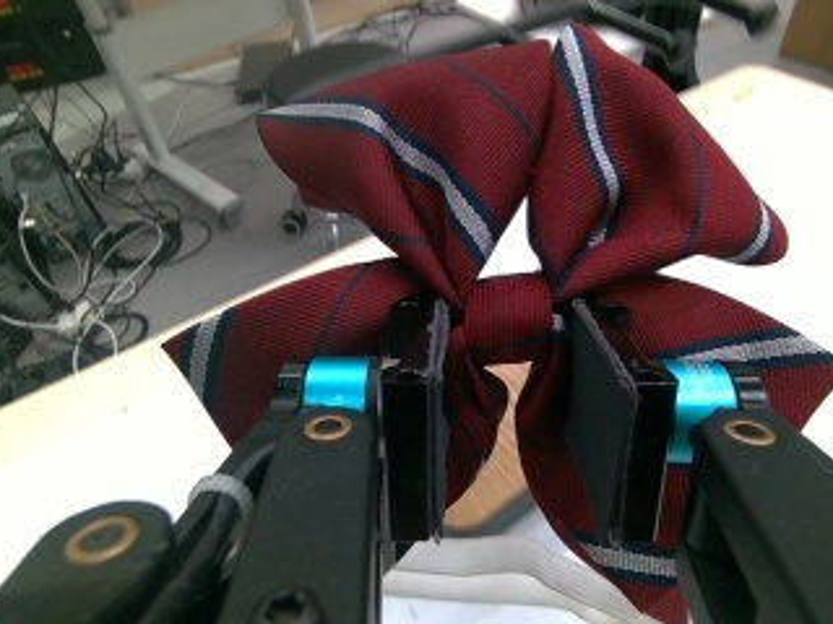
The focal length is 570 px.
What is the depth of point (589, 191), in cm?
8.5
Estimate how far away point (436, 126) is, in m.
0.086
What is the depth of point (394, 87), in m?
0.086
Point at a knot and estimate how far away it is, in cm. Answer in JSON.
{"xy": [508, 302], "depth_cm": 9.2}
